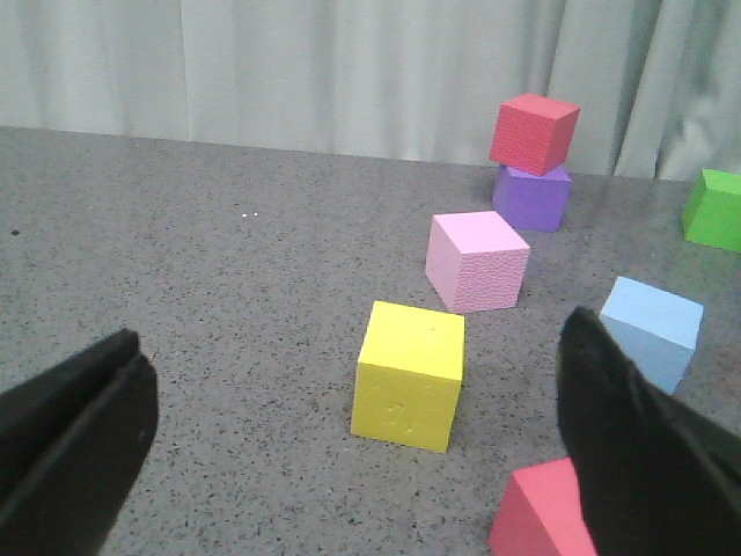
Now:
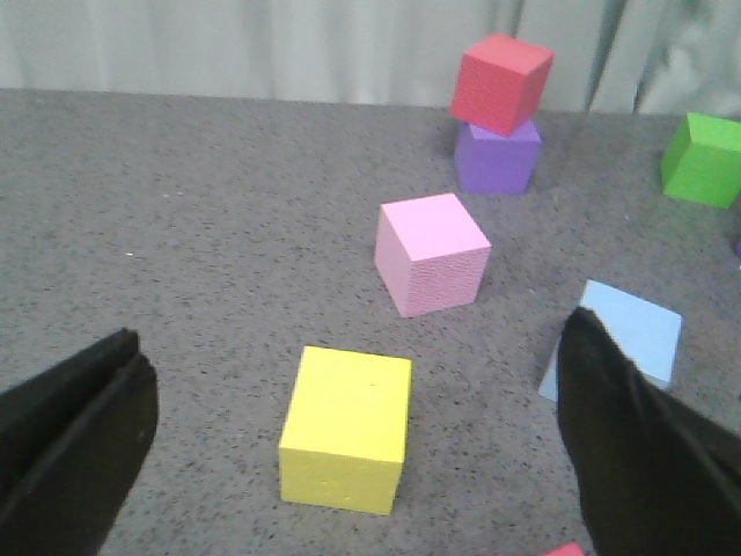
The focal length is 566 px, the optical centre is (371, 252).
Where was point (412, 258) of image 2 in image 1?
[462, 251]
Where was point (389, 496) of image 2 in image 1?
[447, 427]
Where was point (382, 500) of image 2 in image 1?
[440, 432]
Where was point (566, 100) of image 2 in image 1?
[592, 164]
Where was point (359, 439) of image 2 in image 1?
[425, 364]
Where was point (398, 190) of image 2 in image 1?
hidden
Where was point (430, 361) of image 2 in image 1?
[477, 347]
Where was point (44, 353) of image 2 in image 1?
[145, 317]
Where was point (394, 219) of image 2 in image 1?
[444, 224]
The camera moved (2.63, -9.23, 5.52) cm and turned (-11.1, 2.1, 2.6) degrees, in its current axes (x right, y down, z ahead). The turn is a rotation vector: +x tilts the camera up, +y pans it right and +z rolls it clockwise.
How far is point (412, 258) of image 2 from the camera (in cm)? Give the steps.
Match in image 1: (462, 251)
Lens distortion: small
Corrected for the turn = (462, 251) rotated by (11.1, -2.1, -2.6) degrees = (440, 136)
Parallax in y = 136 - 258 = -122 px
Pixels from centre = 136 - 252 = -116 px
Depth = (focal length * move down - pixels from centre * move ahead) / parallax = (566 * (-9.23) - (-116) * 5.52) / (-122) = (-5224.18 - (-640.32)) / (-122) = -4583.86 / (-122) = 37.6 cm
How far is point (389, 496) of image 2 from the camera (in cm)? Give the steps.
Match in image 1: (447, 427)
Lens distortion: small
Corrected for the turn = (447, 427) rotated by (11.1, -2.1, -2.6) degrees = (428, 309)
Parallax in y = 309 - 496 = -187 px
Pixels from centre = 309 - 252 = 57 px
Depth = (focal length * move down - pixels from centre * move ahead) / parallax = (566 * (-9.23) - 57 * 5.52) / (-187) = (-5224.18 - 314.64) / (-187) = -5538.82 / (-187) = 29.6 cm
